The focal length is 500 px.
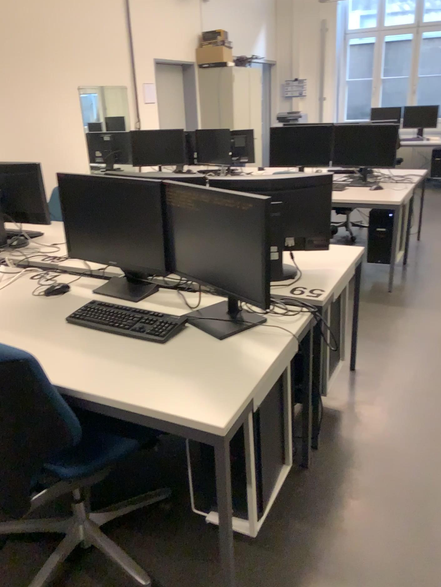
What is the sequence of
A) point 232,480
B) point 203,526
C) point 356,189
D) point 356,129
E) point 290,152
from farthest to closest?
1. point 290,152
2. point 356,129
3. point 356,189
4. point 203,526
5. point 232,480

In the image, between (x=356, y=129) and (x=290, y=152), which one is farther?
(x=290, y=152)

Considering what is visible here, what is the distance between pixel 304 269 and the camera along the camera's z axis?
2.30 meters

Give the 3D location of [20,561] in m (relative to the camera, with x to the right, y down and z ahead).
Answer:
(-0.70, 0.94, 1.75)

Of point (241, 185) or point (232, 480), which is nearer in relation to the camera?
point (232, 480)

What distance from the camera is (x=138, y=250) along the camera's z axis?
1999 mm

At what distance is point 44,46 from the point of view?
424 cm

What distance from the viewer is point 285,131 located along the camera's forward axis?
4.57 meters

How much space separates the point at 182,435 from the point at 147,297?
87 cm

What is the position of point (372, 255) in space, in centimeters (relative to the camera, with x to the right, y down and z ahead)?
(133, -33, 435)

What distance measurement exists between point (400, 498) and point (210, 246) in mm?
1233

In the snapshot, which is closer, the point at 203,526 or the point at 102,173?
the point at 203,526

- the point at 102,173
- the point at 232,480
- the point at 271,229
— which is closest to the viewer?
the point at 232,480

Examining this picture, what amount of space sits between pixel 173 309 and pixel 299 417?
0.84 metres

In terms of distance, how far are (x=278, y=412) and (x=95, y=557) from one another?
2.84 ft

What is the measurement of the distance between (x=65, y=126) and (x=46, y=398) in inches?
150

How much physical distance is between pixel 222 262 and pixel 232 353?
1.04 ft

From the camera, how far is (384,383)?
2.72 m

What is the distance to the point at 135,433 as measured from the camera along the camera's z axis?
1.86m

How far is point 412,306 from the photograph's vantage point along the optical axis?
3.71 m

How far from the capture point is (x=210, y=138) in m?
4.88

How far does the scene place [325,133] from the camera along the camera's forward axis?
439cm

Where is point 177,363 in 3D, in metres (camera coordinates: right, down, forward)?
(-0.13, 0.22, 1.56)
